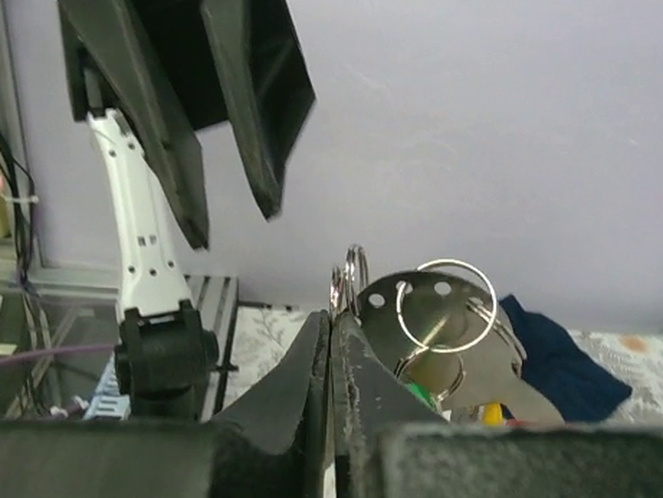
Would you say pixel [593, 218] lies more than 200 centimetres from where the camera is?
No.

Let me know how far beyond pixel [122, 340] pixel [317, 53] sits along the viewing direction.
Around 21.4 centimetres.

I'd like to know the distance between pixel [219, 64] and pixel [482, 133].
Around 64.8 centimetres.

Check: pixel [219, 64] nearer than 20 centimetres to camera?
Yes.

Taking pixel [168, 78] as the reference, how far behind it is pixel [482, 133] in depth?
Around 55.2 centimetres.

